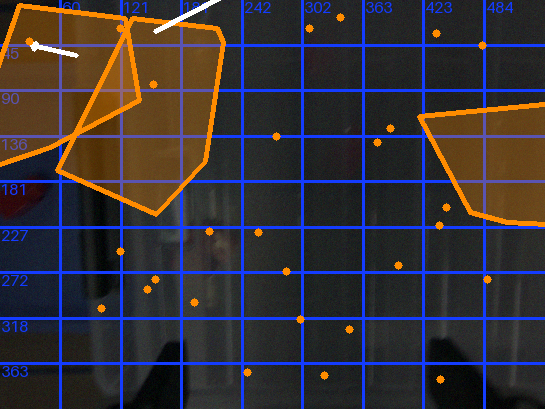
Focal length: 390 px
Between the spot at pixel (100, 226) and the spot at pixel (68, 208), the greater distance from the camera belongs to the spot at pixel (68, 208).
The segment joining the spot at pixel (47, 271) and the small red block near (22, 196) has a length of 4.2 inches.
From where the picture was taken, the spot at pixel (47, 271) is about 20.5 inches away.
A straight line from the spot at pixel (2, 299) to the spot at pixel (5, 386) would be 5.0 inches long.
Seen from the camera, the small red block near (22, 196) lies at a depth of 18.9 inches.
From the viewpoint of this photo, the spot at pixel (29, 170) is 19.9 inches away.
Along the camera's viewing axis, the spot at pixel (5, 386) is 21.3 inches out.
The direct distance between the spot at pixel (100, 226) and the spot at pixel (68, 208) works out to 8.1 inches.
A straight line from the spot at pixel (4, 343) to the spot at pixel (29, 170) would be 9.5 inches long.
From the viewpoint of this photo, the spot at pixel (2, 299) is 20.7 inches away.
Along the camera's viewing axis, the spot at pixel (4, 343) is 21.0 inches out.
